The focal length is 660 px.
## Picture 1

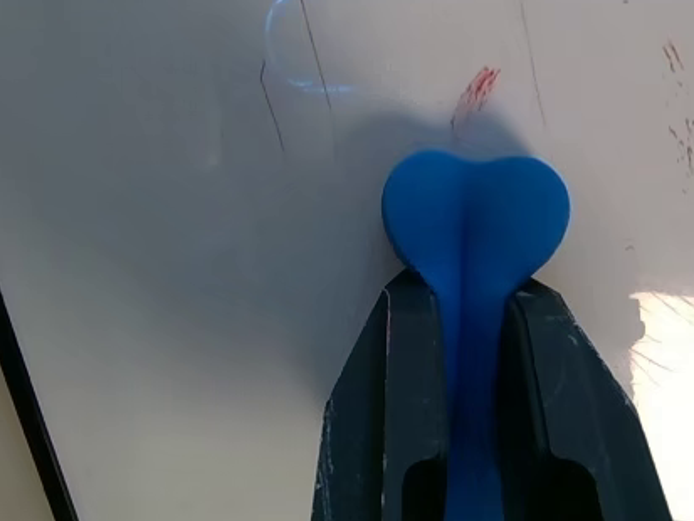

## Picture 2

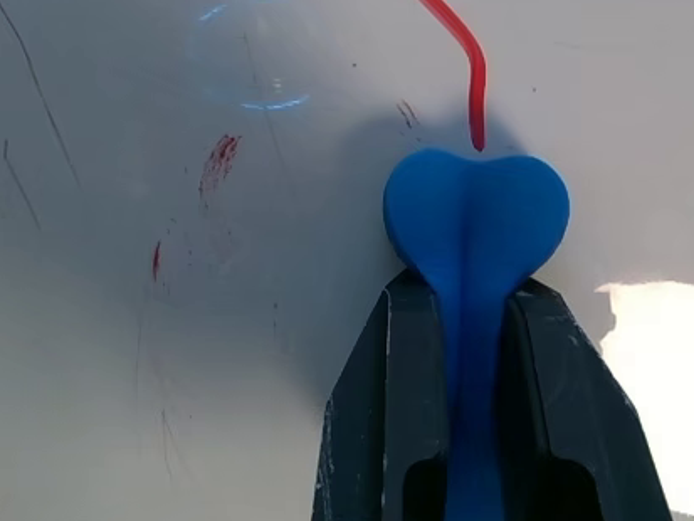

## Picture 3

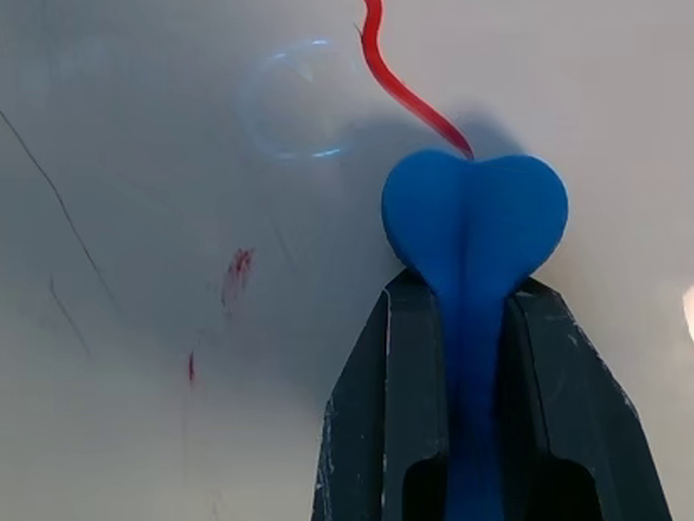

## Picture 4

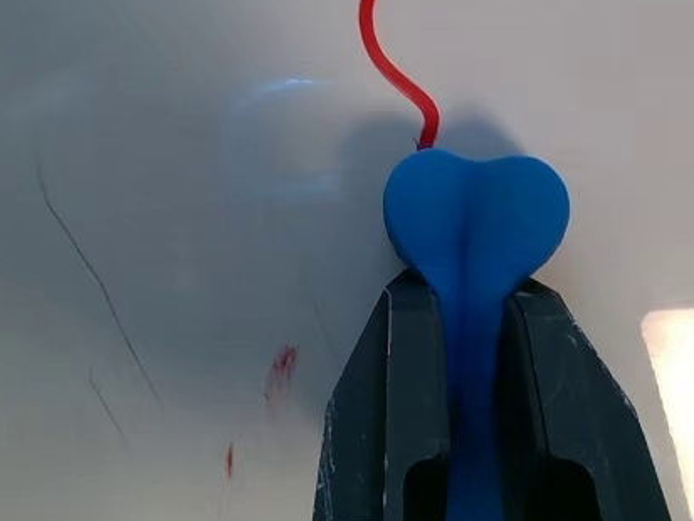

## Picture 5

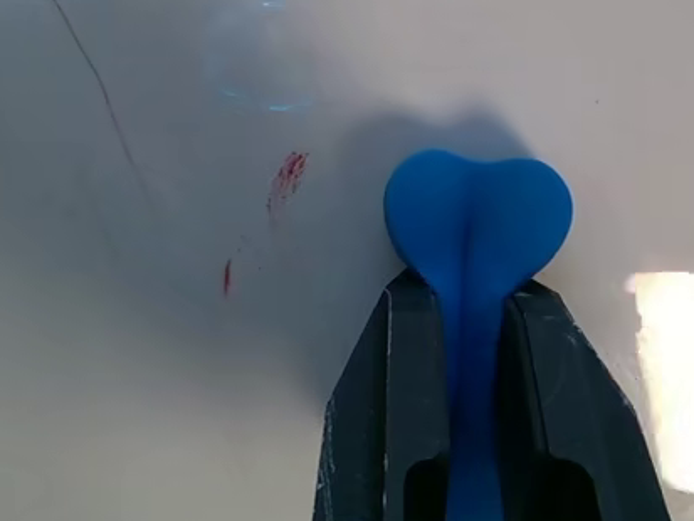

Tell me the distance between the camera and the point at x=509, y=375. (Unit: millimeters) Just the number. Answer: 96
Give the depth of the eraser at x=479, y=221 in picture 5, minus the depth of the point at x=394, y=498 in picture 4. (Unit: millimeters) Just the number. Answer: 35
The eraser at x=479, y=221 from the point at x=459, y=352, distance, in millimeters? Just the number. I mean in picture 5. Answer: 22
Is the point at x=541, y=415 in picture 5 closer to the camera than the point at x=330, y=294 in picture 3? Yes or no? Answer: yes
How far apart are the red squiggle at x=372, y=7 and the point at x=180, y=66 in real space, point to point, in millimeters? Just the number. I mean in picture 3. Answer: 39
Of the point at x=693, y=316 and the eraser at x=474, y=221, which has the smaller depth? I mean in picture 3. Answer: eraser at x=474, y=221
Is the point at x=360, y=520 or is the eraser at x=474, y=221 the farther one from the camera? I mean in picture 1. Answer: eraser at x=474, y=221
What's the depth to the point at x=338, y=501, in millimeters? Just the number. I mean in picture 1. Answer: 74
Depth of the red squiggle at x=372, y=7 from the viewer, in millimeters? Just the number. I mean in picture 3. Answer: 127
